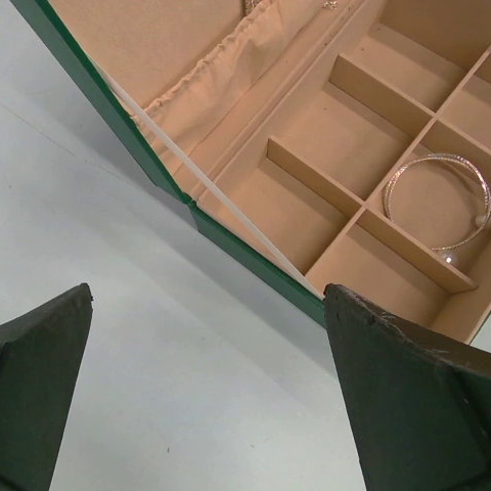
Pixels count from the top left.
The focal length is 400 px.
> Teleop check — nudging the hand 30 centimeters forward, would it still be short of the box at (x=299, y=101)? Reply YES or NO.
NO
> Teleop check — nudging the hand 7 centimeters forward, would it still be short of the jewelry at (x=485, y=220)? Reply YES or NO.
YES
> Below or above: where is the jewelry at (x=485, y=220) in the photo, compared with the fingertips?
above
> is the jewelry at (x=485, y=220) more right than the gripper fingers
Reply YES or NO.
YES
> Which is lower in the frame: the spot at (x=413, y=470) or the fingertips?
the spot at (x=413, y=470)
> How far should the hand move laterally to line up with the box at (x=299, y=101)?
6.4 centimeters right
